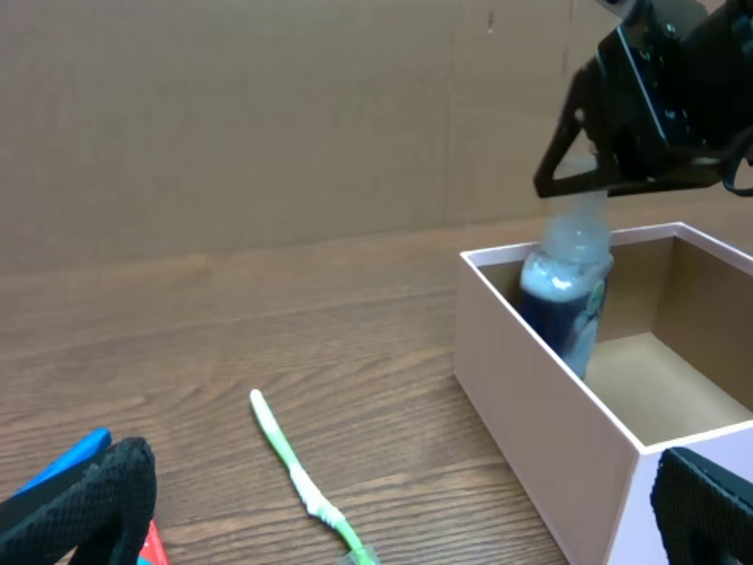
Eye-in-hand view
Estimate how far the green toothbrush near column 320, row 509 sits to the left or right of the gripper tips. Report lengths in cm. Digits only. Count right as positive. -4.7
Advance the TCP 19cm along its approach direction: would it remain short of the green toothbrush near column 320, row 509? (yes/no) no
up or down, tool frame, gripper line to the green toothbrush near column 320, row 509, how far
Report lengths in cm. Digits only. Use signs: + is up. -15.9
